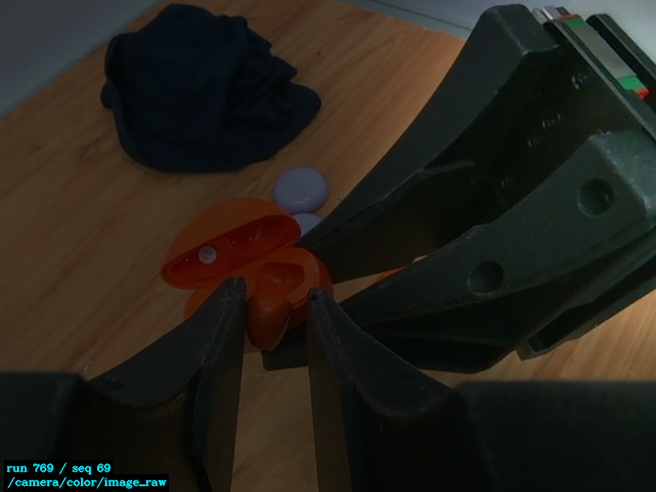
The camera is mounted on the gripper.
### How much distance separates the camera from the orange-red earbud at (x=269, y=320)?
About 14.9 cm.

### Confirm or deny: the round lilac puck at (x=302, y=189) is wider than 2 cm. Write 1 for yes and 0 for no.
1

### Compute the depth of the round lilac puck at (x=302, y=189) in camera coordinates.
45.7 cm or so.

